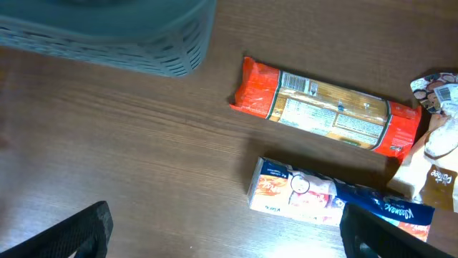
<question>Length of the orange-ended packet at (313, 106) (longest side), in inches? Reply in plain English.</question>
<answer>The physical length of the orange-ended packet at (313, 106) comes to roughly 11.2 in.</answer>
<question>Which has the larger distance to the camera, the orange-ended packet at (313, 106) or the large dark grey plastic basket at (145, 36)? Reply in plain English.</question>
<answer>Of the pair the orange-ended packet at (313, 106) and the large dark grey plastic basket at (145, 36), the one farther out is the orange-ended packet.</answer>
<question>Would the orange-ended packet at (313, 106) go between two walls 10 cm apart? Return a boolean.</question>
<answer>true</answer>
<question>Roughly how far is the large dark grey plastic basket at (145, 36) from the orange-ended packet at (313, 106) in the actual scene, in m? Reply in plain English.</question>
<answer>Between the large dark grey plastic basket at (145, 36) and the orange-ended packet at (313, 106), the distance is 0.302 m.</answer>
